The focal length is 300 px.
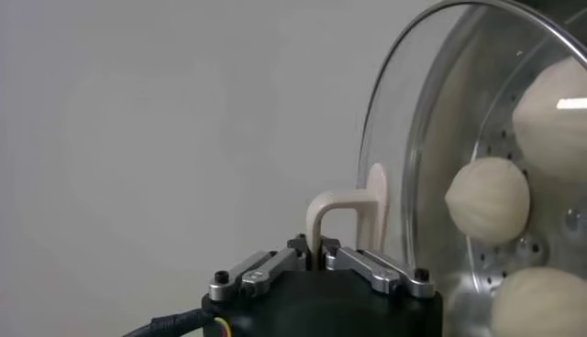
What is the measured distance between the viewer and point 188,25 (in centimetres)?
49.8

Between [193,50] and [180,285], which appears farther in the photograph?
[180,285]

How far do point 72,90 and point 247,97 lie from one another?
30.5 centimetres

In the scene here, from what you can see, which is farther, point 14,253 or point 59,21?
point 14,253

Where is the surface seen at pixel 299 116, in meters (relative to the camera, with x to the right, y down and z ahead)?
(0.005, -0.095, 0.524)

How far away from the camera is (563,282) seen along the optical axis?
191mm

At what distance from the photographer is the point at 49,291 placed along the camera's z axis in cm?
58.0

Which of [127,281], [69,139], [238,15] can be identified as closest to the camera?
[238,15]

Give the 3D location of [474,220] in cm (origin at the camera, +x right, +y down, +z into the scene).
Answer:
(15.6, 4.3, 26.1)

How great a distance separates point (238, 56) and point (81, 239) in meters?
0.451

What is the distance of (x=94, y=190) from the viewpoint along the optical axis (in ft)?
1.797

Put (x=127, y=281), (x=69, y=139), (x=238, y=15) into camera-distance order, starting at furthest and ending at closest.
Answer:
(x=127, y=281)
(x=69, y=139)
(x=238, y=15)

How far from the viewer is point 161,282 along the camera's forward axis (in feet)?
1.898

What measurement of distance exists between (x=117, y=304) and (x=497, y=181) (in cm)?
66.9

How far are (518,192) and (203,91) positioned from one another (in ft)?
1.525

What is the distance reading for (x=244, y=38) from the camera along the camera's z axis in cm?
50.2

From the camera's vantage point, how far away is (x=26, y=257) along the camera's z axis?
1.862 ft

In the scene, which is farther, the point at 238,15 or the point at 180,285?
the point at 180,285

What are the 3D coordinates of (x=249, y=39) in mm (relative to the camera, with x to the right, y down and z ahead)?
(-79, -220, 502)

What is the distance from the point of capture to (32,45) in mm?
506

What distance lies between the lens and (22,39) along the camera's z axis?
0.504 meters

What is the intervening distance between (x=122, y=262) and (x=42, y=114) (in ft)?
0.986

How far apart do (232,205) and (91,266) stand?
0.991ft
